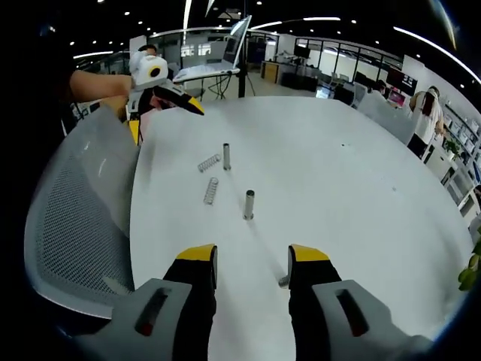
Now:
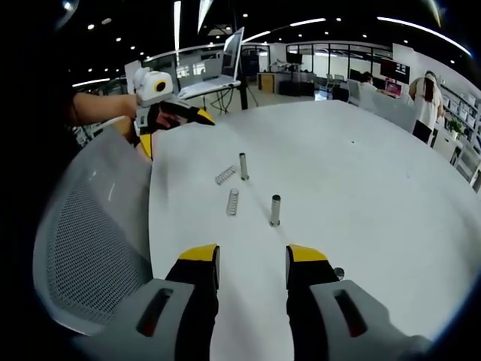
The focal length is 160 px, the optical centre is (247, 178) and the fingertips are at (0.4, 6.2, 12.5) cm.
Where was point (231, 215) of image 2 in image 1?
[208, 203]
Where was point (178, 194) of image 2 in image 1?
[161, 177]
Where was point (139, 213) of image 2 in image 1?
[123, 191]
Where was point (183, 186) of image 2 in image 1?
[167, 169]
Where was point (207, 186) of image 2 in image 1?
[190, 172]
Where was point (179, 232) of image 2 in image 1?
[159, 214]
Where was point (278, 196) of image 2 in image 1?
[252, 192]
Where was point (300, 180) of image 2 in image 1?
[281, 177]
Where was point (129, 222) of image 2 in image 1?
[113, 199]
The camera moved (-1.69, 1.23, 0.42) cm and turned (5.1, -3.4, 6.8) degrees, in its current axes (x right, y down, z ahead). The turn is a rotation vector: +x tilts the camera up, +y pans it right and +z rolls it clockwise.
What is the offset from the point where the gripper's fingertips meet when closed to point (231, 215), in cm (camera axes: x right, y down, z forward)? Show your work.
Same point in image 1: (208, 203)
Lens distortion: small
Without the rotation = (208, 203) rotated by (-5.1, 3.4, -6.8) degrees = (221, 221)
Shift in x = 221 - 231 = -10 px
Pixels from centre = 221 - 247 = -26 px
Depth = (focal length * move right - pixels from centre * move ahead) / shift = (160 * (-1.69) - (-26) * 0.42) / (-10) = (-270.4 - (-10.92)) / (-10) = -259.48 / (-10) = 25.9 cm
Right of the camera: about -2.6 cm
Down from the camera: about 6.2 cm
Offset = (right, down, depth) - fingertips = (-2.6, 6.2, 25.9) - (0.4, 6.2, 12.5) = (-3.0, 0.0, 13.4) cm
Between the fingers? no
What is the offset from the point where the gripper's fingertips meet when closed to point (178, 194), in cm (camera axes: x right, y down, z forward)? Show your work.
Same point in image 1: (161, 177)
Lens distortion: small
Without the rotation = (161, 177) rotated by (-5.1, 3.4, -6.8) degrees = (174, 200)
Shift in y = 200 - 194 = 6 px, too small to triangulate
Depth by eye: about 30.0 cm
Right of the camera: about -13.8 cm
Down from the camera: about 3.3 cm
Offset = (right, down, depth) - fingertips = (-13.8, 3.3, 30.0) - (0.4, 6.2, 12.5) = (-14.2, -2.9, 17.5) cm
Between the fingers? no
